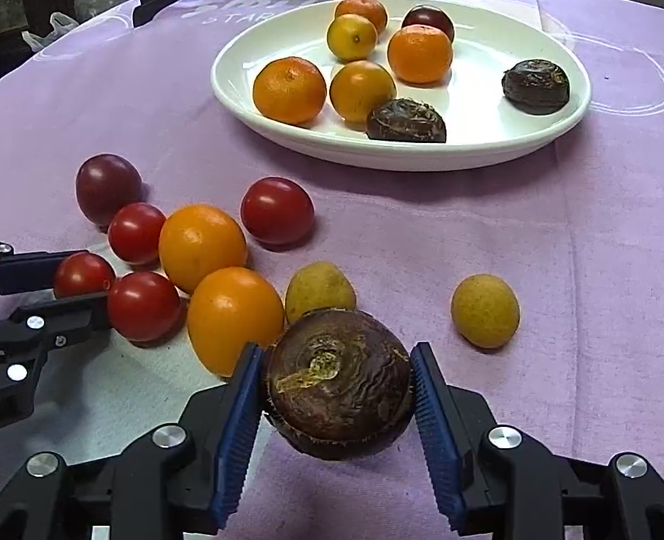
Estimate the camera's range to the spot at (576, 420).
~132 millimetres
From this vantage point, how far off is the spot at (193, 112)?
~289 millimetres
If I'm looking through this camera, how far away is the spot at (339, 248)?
~197 millimetres
